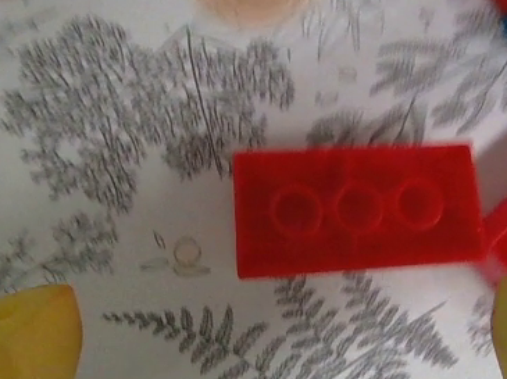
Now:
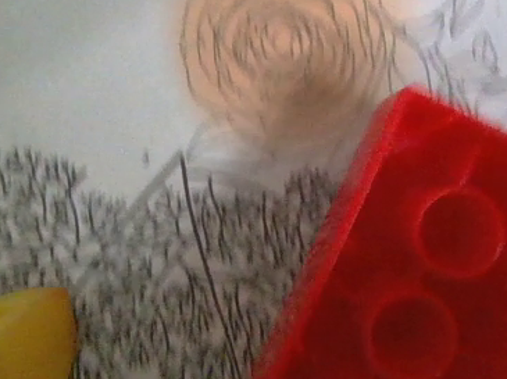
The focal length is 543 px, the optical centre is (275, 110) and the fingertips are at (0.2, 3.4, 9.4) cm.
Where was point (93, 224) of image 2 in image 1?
[132, 61]
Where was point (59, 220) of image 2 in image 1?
[112, 58]
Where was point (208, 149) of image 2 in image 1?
[202, 25]
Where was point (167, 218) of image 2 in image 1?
[177, 61]
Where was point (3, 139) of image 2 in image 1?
[82, 11]
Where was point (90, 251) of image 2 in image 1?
[130, 77]
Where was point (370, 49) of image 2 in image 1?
out of view
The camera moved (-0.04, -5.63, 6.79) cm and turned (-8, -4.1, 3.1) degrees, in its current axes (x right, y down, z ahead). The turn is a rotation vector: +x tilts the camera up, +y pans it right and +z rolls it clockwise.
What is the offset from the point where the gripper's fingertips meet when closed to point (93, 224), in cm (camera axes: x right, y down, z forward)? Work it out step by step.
In image 1: (132, 61)
Lens distortion: small
Without the rotation = (132, 61) rotated by (8, 4.1, -3.1) degrees = (166, -9)
Parallax in y = -9 - 224 = -233 px
Pixels from centre = -9 - 110 = -119 px
Depth = (focal length × move down - pixels from centre × move ahead) / parallax = (543 × (-5.63) - (-119) × 6.79) / (-233) = (-3057.09 - (-808.01)) / (-233) = -2249.08 / (-233) = 9.7 cm
Right of the camera = (x - centre x) × depth / focal length = (93 - 275) × 9.7 / 543 = -3.3 cm
Down from the camera = (y - centre y) × depth / focal length = (224 - 110) × 9.7 / 543 = 2.0 cm
From the fingertips = (right, down, depth) - fingertips = (-3.3, 2.0, 9.7) - (0.2, 3.4, 9.4) = (-3.5, -1.4, 0.3) cm
Between the fingers? maybe
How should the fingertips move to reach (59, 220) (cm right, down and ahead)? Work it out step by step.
In image 1: (112, 58)
Lens distortion: small
Without the rotation = (112, 58) rotated by (8, 4.1, -3.1) degrees = (146, -10)
Parallax in y = -10 - 220 = -230 px
Pixels from centre = -10 - 110 = -120 px
Depth = (focal length × move down - pixels from centre × move ahead) / parallax = (543 × (-5.63) - (-120) × 6.79) / (-230) = (-3057.09 - (-814.8)) / (-230) = -2242.29 / (-230) = 9.7 cm
Right of the camera = (x - centre x) × depth / focal length = (59 - 275) × 9.7 / 543 = -3.9 cm
Down from the camera = (y - centre y) × depth / focal length = (220 - 110) × 9.7 / 543 = 2.0 cm
From the fingertips = (right, down, depth) - fingertips = (-3.9, 2.0, 9.7) - (0.2, 3.4, 9.4) = (-4.1, -1.4, 0.3) cm
Between the fingers? maybe
